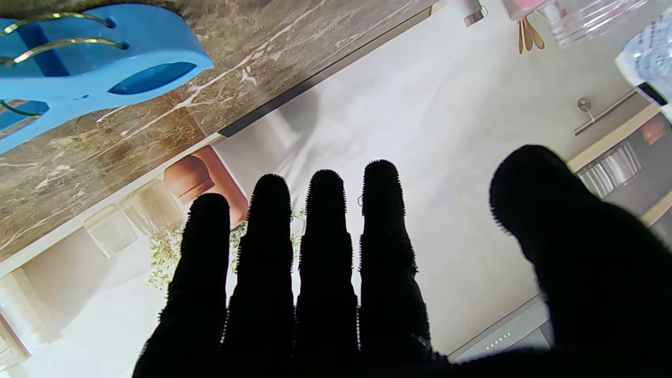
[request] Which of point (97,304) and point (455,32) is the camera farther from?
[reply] point (455,32)
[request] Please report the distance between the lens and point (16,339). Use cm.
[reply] 50.6
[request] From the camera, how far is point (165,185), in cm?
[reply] 52.4
